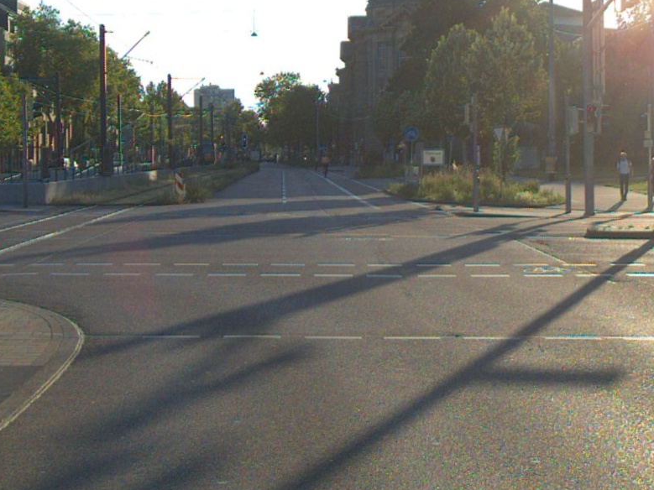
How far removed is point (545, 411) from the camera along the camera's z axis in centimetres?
841

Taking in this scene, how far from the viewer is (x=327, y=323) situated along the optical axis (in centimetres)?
1287

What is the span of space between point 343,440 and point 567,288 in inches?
360

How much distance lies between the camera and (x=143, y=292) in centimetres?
1573

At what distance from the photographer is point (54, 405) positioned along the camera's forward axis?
28.0 ft

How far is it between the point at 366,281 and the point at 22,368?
7818 mm

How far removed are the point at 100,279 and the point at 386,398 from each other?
363 inches

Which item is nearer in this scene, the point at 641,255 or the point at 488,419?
the point at 488,419

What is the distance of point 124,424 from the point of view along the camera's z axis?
7963 mm

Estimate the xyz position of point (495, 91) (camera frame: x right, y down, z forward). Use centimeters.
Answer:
(690, -599, 5504)

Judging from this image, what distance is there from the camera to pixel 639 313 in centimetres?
1361

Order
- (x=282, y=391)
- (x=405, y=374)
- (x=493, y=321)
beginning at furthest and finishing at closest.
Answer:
(x=493, y=321)
(x=405, y=374)
(x=282, y=391)

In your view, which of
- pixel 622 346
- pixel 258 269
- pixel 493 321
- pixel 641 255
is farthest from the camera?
pixel 641 255

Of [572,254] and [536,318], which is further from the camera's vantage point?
[572,254]

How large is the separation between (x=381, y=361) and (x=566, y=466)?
3.69 m

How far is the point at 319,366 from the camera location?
1022cm

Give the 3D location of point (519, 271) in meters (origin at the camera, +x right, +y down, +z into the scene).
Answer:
(2.64, 0.34, 18.67)

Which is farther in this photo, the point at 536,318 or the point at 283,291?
the point at 283,291

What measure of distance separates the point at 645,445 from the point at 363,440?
5.04 feet

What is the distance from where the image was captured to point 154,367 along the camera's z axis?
397 inches

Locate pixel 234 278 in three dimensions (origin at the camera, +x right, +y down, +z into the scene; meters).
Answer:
(-1.18, 0.41, 17.44)

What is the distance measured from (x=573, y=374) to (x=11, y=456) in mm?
4363

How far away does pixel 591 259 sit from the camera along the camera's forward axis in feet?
67.7
